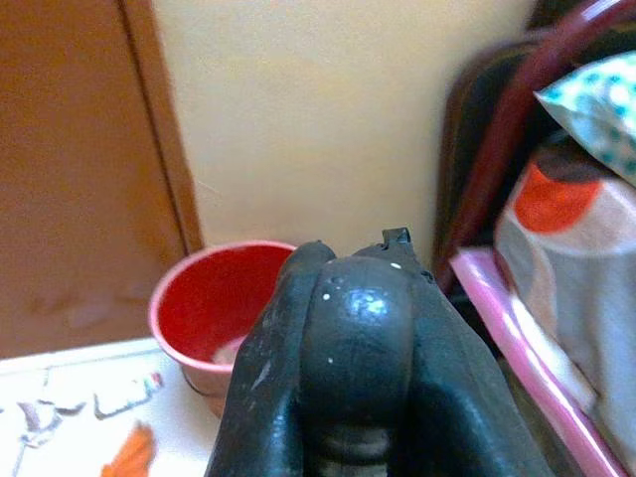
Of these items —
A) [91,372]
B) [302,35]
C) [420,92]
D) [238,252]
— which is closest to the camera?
[302,35]

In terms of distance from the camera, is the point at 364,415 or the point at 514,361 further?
the point at 514,361

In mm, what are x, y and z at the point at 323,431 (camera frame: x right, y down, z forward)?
(1, 28, 58)

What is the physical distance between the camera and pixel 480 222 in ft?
2.115

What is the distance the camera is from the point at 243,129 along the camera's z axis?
0.607 metres

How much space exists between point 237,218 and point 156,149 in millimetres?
181

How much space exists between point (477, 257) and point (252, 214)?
1.266ft

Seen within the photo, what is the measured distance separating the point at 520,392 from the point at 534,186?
0.290 meters

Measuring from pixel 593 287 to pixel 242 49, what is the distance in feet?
1.710

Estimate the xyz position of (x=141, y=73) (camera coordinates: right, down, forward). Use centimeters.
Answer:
(-23.4, -21.2, 52.7)

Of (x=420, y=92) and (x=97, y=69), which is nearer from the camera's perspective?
(x=97, y=69)

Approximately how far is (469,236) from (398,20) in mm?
345

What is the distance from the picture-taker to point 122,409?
0.790m

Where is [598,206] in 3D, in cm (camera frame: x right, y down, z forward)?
(31.5, -3.1, 45.2)

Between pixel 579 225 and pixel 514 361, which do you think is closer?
pixel 579 225

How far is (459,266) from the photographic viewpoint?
0.648 meters

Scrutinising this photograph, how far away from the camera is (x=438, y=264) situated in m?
0.728

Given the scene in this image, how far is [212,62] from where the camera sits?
21.08 inches

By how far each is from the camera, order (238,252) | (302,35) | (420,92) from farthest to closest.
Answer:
(238,252) > (420,92) > (302,35)

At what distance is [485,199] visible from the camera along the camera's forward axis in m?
0.616

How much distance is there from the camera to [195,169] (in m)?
0.641

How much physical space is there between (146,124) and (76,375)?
585 mm

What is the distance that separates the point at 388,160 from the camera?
0.681m
